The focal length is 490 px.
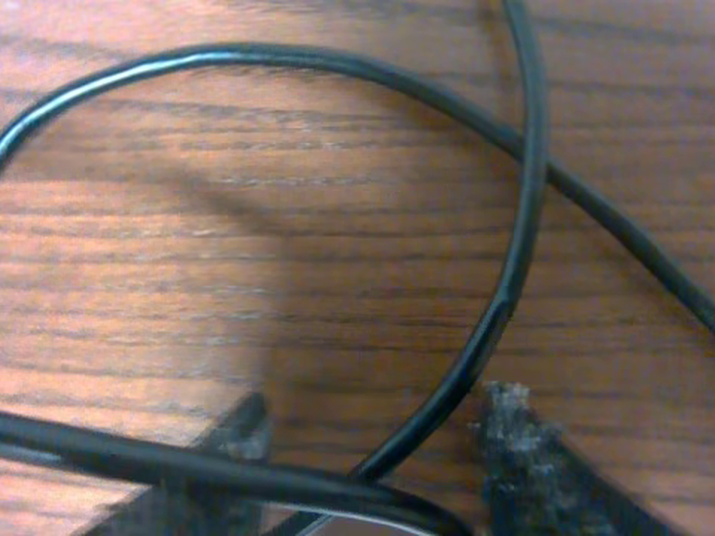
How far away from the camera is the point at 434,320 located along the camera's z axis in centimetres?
10.2

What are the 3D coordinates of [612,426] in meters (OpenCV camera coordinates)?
(0.051, 0.032, 0.095)

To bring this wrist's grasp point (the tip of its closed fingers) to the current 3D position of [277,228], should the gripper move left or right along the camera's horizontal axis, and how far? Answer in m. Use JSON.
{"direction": "left", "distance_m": 0.019}

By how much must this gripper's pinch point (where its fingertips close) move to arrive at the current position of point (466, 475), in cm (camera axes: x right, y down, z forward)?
(2.1, 0.8, 0.3)

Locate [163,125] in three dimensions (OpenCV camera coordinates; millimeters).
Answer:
(-45, -33, 114)

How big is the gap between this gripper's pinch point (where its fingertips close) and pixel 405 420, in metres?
0.010

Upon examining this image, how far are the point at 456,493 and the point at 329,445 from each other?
0.090 ft

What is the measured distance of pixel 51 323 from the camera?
0.112m

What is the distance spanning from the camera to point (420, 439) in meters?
0.099

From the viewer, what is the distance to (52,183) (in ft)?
0.378

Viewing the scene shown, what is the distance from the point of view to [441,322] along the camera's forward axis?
3.99 inches

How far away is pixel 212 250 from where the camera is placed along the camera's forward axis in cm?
10.9

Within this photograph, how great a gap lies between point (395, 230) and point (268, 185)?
30mm

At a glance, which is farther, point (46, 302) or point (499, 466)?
point (46, 302)

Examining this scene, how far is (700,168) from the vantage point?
0.323 feet

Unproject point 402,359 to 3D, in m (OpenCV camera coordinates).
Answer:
(0.010, 0.019, 0.101)

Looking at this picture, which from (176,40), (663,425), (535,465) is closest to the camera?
(535,465)

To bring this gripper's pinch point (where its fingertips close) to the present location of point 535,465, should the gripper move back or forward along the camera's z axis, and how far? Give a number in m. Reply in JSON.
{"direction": "back", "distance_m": 0.028}

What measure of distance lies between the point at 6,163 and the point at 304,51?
0.077 metres

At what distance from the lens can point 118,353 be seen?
10.9 cm

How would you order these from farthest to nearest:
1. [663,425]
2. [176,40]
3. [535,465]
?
[176,40]
[663,425]
[535,465]

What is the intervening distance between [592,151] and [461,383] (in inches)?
2.23

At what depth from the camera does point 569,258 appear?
0.100 m

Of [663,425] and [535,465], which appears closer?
[535,465]

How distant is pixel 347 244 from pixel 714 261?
0.248ft

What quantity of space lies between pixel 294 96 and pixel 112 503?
3.89 inches
